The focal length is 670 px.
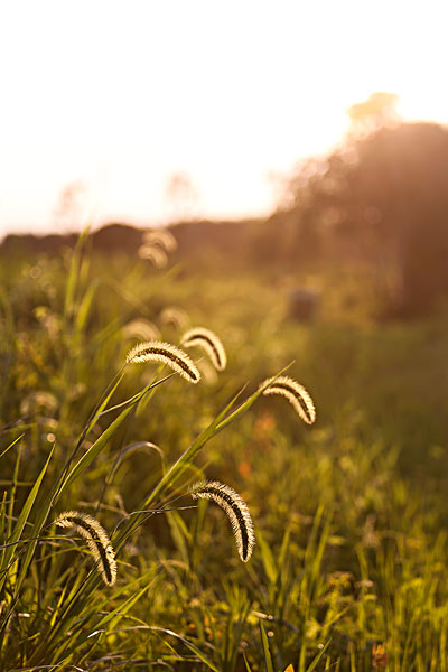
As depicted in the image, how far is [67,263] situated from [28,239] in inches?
613

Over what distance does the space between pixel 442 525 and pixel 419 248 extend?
11.7 meters

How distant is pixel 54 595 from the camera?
200 centimetres

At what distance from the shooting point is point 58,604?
1645mm

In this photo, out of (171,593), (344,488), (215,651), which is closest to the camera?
(215,651)

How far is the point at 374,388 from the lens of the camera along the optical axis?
7.12 m

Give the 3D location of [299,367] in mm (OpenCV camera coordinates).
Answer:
(835, 352, 7344)

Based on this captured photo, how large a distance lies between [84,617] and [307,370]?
5930mm

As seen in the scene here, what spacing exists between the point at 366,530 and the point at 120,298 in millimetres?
5278

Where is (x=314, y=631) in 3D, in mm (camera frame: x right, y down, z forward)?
(291, 954, 2150)

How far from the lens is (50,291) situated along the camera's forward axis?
3326mm

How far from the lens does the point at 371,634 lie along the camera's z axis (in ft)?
7.36

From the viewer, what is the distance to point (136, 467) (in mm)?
3836

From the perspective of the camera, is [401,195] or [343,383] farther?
[401,195]

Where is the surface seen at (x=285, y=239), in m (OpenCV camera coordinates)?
(2.20, -3.50, 24.02)

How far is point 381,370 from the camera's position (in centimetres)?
827

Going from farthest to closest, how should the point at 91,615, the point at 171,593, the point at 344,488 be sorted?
the point at 344,488, the point at 171,593, the point at 91,615

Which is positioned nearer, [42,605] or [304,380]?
[42,605]

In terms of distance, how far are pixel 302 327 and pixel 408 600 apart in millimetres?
7889

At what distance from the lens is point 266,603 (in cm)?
228

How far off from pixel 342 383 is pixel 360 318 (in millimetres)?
6766

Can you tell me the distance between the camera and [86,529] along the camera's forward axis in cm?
135

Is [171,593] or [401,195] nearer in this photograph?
[171,593]
